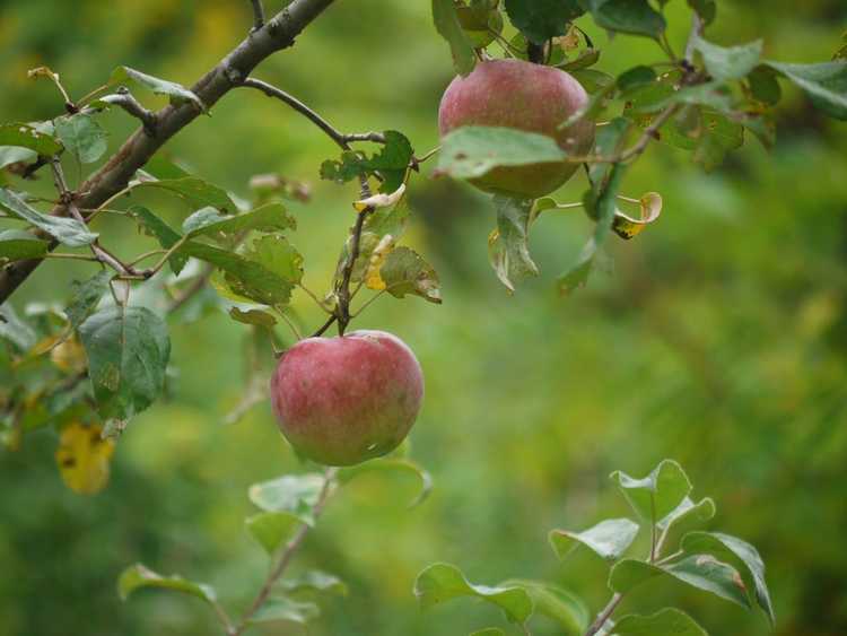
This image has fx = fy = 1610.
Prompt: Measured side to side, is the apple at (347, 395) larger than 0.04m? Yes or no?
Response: Yes

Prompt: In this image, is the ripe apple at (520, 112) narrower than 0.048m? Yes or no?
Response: No

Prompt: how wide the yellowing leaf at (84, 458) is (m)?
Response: 0.034m

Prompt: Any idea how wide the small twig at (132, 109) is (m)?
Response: 0.007m

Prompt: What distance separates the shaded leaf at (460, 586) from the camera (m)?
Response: 0.780m

